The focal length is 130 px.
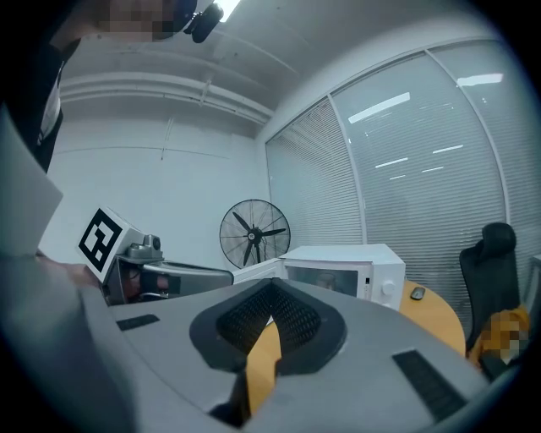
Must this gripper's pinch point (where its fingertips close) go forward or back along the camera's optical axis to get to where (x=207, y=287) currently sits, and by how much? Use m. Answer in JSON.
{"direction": "forward", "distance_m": 0.020}

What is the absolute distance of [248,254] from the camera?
1.308 meters

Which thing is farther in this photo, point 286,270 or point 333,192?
point 333,192

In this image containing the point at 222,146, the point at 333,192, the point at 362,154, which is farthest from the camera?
the point at 222,146

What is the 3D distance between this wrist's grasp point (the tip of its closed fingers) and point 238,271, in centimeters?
31.5

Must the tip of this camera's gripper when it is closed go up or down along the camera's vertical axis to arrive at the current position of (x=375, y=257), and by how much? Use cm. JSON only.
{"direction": "down", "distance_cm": 8.2}

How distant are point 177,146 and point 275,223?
1562mm

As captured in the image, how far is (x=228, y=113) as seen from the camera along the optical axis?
176.0 centimetres

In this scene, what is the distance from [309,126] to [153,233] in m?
2.023

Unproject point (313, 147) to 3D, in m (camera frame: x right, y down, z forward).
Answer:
(0.425, -0.701, 1.172)

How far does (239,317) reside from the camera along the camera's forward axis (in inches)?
2.58

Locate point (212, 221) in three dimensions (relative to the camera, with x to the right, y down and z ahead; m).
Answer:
(-0.711, 0.055, 1.469)

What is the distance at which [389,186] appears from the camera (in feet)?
2.247

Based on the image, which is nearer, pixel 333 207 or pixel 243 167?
pixel 333 207

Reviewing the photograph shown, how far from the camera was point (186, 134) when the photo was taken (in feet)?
4.432

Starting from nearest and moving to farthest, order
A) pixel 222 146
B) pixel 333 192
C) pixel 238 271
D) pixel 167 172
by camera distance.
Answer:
pixel 238 271 → pixel 333 192 → pixel 167 172 → pixel 222 146

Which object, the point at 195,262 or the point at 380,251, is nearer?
the point at 380,251

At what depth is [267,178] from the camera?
1.741 m

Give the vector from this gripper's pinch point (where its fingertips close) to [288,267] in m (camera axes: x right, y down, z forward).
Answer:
(0.083, 0.171, 0.428)

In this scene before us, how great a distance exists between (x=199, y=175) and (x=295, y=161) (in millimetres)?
1172

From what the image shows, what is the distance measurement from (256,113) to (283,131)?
561 millimetres

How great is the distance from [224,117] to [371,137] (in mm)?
2071

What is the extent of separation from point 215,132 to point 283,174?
48.32 inches

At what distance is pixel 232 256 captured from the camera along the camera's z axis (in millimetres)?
1324

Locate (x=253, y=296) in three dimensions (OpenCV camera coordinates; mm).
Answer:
(-13, 55, 80)

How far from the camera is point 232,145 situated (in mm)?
1749

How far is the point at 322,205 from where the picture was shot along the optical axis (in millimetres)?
1131
